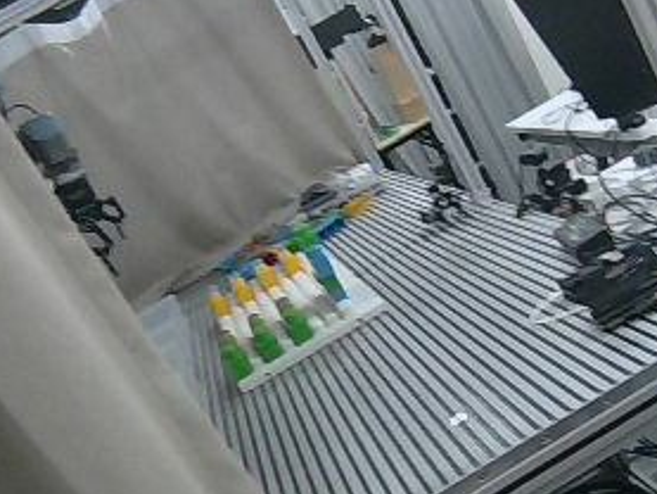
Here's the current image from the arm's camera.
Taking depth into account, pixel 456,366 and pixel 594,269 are 0.220 m apart.
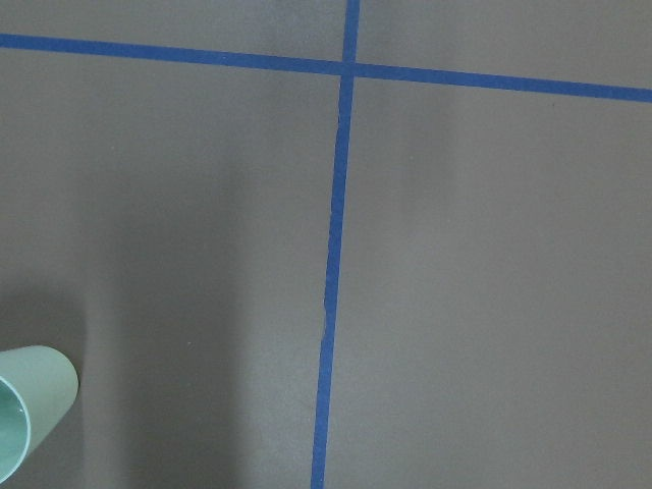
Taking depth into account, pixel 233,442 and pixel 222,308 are 0.103 m apart.
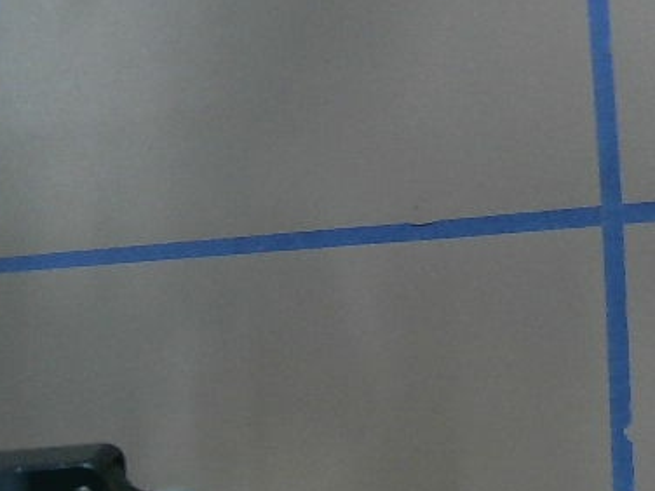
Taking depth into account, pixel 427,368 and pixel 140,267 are 0.187 m apart.
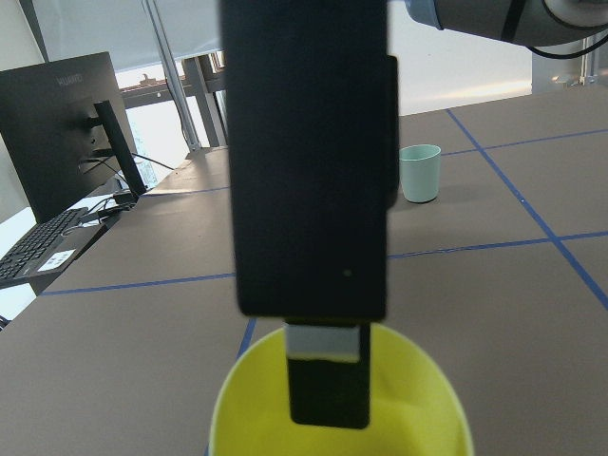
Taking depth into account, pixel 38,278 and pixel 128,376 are 0.521 m apart.
